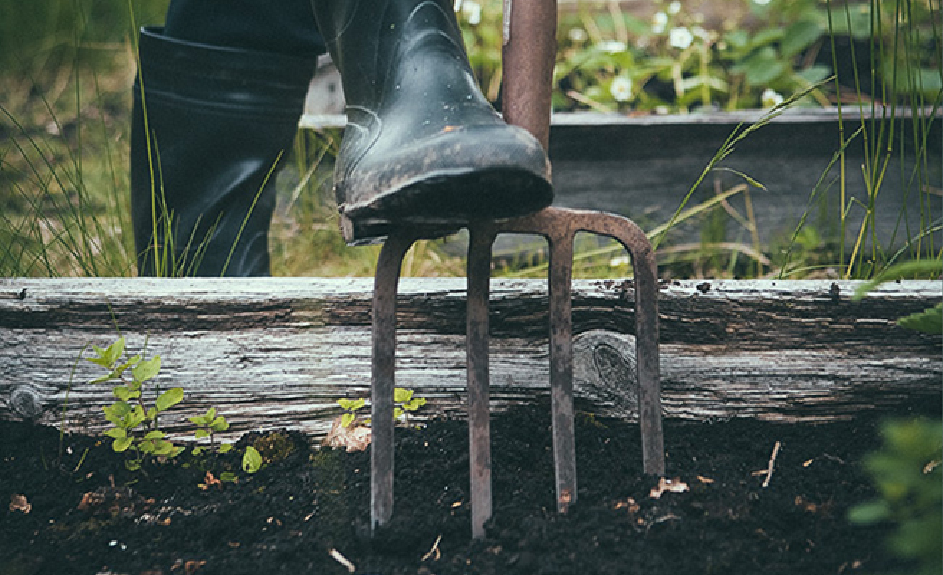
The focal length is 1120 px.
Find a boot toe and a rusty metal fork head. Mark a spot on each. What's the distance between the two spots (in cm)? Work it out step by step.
Boot toe: pixel (447, 181), depth: about 66.3 cm
Rusty metal fork head: pixel (477, 351), depth: about 73.9 cm
Gap in the image plane: about 10.6 cm
Depth gap = 73.9 - 66.3 = 7.6 cm
Total distance = sqrt(gap in the image plane^2 + depth gap^2) = sqrt(10.6^2 + 7.6^2) = 13.0 cm
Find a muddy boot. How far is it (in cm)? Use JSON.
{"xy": [209, 153], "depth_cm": 96.2}
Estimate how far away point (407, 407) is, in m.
0.812
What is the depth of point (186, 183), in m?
0.974
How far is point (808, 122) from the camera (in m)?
1.209
